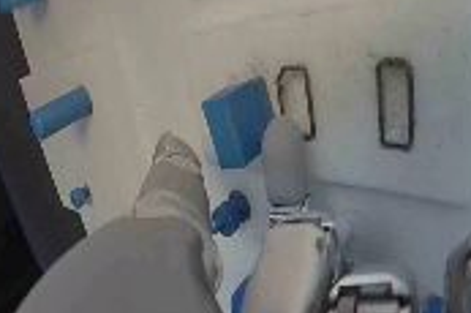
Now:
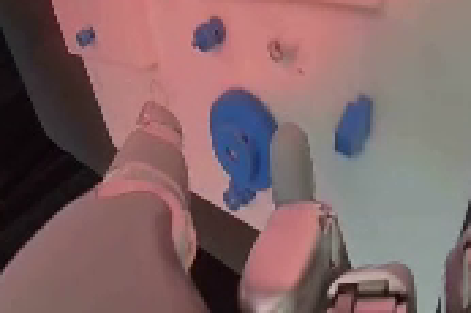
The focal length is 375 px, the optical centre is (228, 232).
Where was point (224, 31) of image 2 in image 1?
[251, 212]
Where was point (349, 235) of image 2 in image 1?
out of view
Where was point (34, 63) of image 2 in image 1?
[27, 211]
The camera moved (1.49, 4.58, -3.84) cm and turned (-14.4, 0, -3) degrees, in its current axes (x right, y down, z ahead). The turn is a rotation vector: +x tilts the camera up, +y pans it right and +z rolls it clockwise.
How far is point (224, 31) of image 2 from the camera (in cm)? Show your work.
Same point in image 1: (251, 212)
Lens distortion: too large to triangulate
Depth by eye ~ 21.6 cm
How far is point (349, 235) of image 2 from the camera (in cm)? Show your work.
Same point in image 1: out of view, so can't triangulate
Depth by eye ~ 23.1 cm
